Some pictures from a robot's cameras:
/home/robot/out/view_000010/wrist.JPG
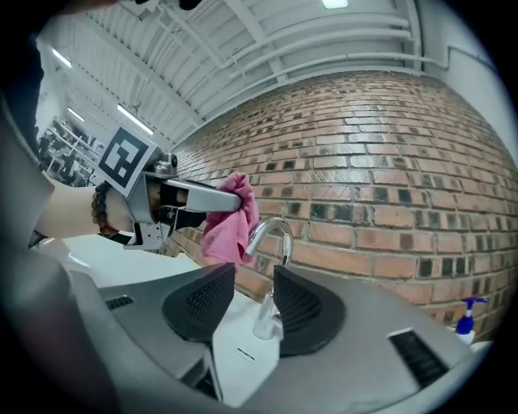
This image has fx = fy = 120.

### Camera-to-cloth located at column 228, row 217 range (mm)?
Around 165 mm.

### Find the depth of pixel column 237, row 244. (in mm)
Around 155 mm.

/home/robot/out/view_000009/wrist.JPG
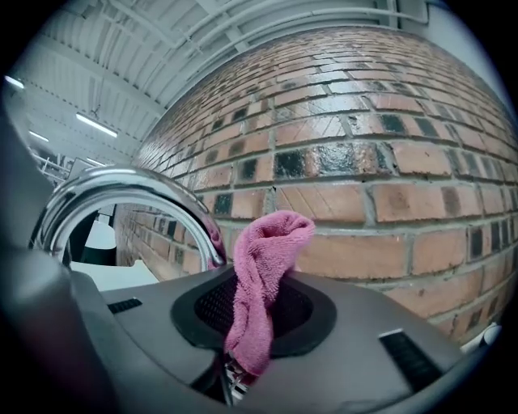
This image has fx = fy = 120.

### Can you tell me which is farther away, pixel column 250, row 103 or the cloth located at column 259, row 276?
Pixel column 250, row 103.

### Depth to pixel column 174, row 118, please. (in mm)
Around 659 mm.

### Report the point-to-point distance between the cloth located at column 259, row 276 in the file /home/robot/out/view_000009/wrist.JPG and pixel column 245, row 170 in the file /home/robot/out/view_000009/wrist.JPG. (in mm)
Around 173 mm.

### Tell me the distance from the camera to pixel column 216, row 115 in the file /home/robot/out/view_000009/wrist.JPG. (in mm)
Around 332 mm.

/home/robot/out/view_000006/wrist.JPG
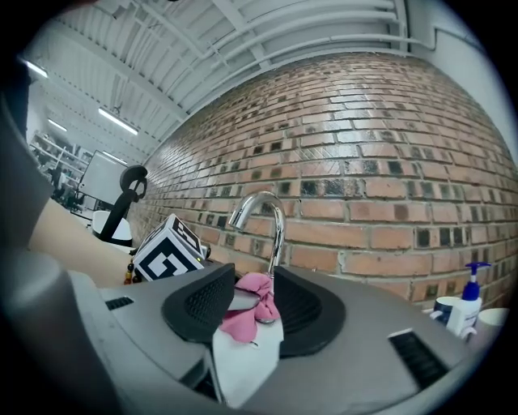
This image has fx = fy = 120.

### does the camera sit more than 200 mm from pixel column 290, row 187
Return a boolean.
True

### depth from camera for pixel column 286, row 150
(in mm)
Around 405 mm.

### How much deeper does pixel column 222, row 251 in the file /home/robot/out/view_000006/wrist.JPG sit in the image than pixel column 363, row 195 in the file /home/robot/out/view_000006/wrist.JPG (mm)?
Around 155 mm.

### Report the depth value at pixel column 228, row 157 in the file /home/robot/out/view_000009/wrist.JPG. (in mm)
Around 241 mm.

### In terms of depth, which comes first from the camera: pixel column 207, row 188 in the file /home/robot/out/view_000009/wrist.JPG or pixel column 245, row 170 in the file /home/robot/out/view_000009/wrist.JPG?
Pixel column 245, row 170 in the file /home/robot/out/view_000009/wrist.JPG.

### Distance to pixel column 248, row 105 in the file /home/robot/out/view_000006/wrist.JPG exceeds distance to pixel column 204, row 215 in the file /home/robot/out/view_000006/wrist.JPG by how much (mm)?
Around 166 mm.

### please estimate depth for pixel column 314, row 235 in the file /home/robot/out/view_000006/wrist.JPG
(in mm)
Around 284 mm.

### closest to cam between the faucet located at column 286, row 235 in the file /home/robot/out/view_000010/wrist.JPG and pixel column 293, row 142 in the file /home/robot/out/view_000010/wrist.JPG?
The faucet located at column 286, row 235 in the file /home/robot/out/view_000010/wrist.JPG.

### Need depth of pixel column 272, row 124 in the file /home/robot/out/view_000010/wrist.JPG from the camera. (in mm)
Around 644 mm.

